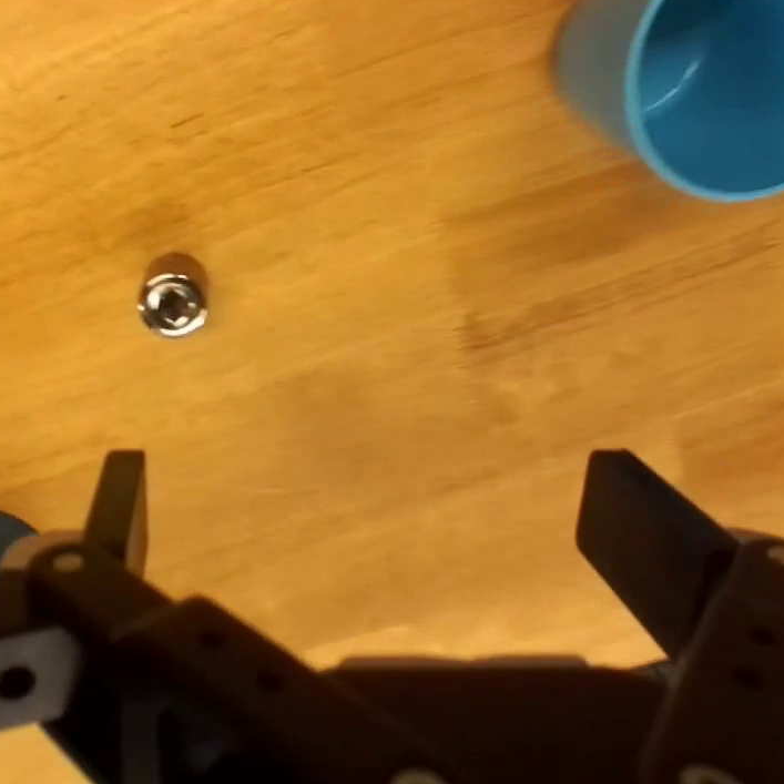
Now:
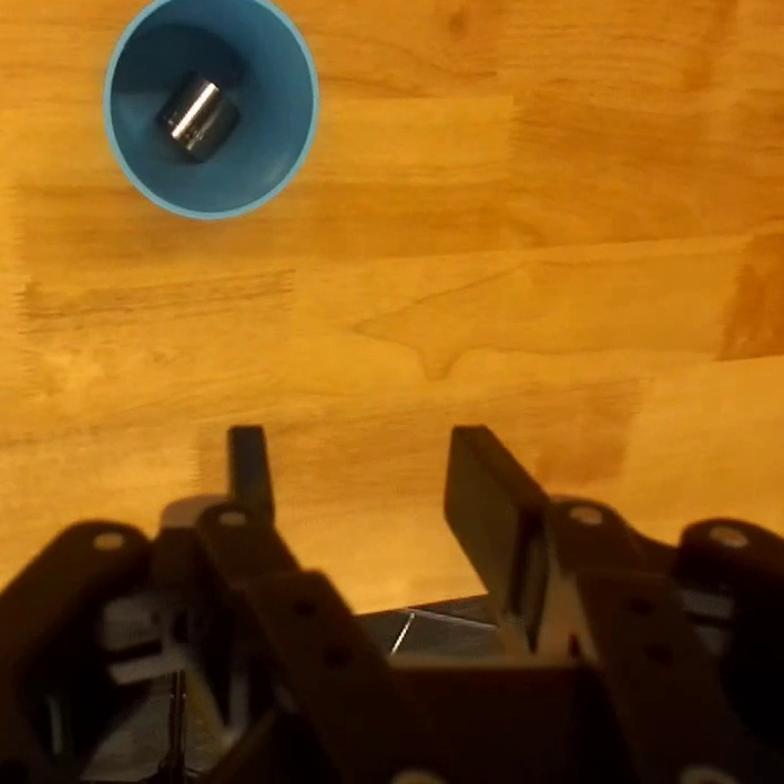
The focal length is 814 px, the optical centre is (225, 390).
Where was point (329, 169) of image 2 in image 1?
out of view
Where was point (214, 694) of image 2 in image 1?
on the gripper
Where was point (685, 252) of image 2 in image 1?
out of view
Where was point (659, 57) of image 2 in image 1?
out of view
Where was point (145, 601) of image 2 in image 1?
on the gripper
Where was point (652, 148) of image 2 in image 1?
out of view
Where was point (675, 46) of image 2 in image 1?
out of view
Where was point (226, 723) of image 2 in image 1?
on the gripper
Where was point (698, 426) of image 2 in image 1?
out of view
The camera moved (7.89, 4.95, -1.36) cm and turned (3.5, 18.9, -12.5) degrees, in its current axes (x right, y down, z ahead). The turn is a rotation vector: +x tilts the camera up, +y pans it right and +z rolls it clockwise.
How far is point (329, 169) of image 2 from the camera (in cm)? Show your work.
Match in image 1: out of view, so can't triangulate
Depth by eye ~ 38.8 cm
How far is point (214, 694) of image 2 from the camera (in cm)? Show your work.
Match in image 1: it moves with the camera, so can't triangulate
Depth by eye ~ 11.7 cm
